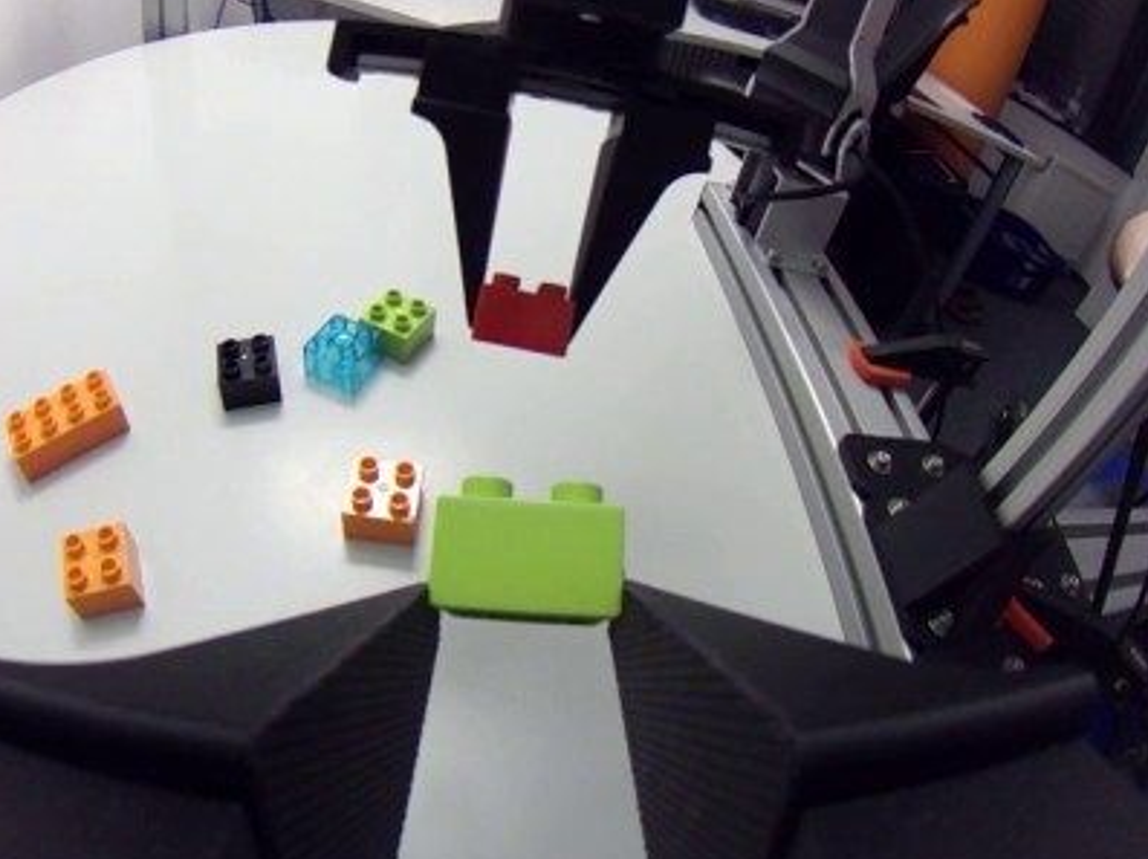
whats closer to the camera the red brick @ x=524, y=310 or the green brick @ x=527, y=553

The green brick

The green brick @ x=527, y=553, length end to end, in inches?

About 1.3 inches

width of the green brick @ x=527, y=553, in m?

About 0.020 meters

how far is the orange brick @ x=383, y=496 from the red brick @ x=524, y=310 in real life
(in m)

About 0.108 meters

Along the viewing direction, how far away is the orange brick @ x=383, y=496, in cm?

About 27.1 centimeters

